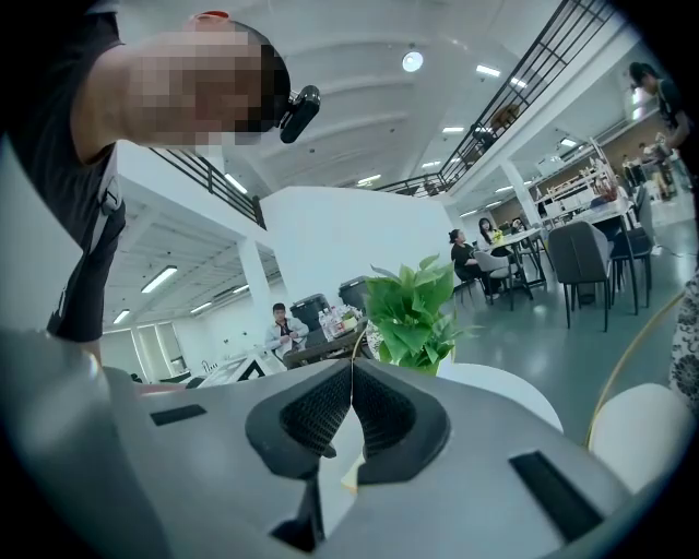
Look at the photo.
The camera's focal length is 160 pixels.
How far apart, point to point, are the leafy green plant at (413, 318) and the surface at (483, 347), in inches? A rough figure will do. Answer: 66 in.
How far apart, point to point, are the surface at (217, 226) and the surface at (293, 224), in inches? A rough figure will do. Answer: 65 in.
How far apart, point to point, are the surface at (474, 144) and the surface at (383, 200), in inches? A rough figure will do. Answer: 140 in.
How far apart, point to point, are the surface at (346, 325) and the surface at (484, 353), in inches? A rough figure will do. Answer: 52 in.
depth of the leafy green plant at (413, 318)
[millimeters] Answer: 268 mm.
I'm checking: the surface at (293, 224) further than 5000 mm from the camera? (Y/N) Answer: N.
